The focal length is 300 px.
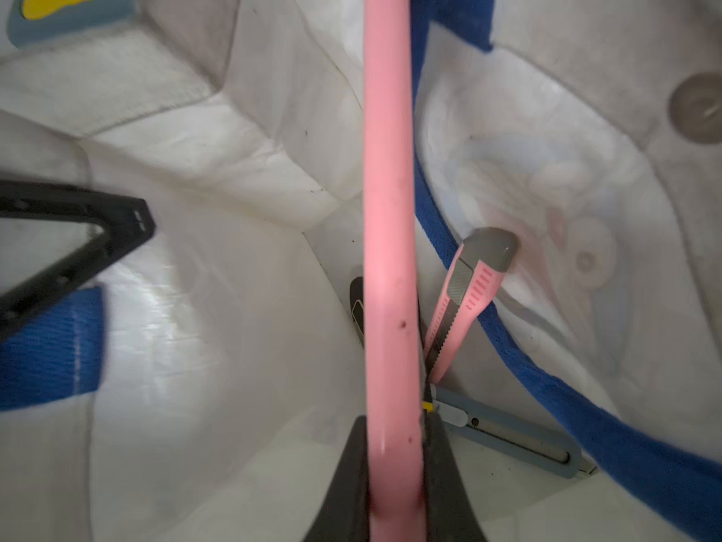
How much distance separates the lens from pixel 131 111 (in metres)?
0.107

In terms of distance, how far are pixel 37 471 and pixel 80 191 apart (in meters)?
0.092

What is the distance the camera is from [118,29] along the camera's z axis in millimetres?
82

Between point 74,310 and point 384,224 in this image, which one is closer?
point 384,224

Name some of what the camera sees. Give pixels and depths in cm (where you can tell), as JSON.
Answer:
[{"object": "pink-and-grey knife", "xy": [469, 290]}, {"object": "grey-blue knife", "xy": [507, 432], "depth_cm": 22.9}]

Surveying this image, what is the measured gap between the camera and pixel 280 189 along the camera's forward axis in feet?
0.602

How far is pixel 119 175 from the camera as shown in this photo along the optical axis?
129 millimetres

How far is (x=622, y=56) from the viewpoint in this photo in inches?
2.43

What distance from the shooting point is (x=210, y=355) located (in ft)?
0.521

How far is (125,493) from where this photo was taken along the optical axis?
5.37 inches

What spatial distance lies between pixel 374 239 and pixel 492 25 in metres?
0.061

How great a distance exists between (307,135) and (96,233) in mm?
95

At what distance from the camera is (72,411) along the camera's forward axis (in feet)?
0.418

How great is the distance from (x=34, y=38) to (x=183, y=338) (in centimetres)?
10.6

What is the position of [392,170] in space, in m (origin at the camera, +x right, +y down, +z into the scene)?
(0.008, -0.022, 0.072)

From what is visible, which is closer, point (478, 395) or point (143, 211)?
point (143, 211)

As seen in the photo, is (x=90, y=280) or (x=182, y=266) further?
(x=182, y=266)

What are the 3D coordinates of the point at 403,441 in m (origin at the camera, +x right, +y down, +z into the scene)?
(0.010, 0.035, 0.068)
